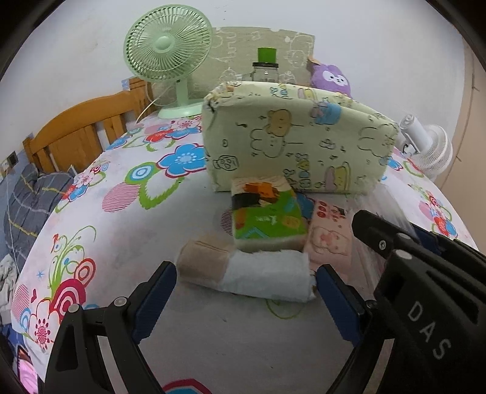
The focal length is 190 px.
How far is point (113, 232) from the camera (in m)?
0.155
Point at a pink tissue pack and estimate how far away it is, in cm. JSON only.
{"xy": [330, 233], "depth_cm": 14.0}
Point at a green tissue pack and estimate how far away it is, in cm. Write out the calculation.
Position in the image: (267, 218)
Edge pixels: (232, 215), (301, 212)
Size in the image = sqrt((301 - 232)^2 + (215 - 212)^2) = 69 px
Real size ≈ 5.5 cm
Distance = focal length * real size / size in the image = 190 * 5.5 / 69 = 15.1 cm
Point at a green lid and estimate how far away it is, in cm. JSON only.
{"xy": [267, 55], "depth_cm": 36.4}
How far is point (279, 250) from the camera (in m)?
0.129
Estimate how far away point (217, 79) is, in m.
0.511
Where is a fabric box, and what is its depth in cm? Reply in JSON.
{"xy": [292, 151], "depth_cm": 15.7}
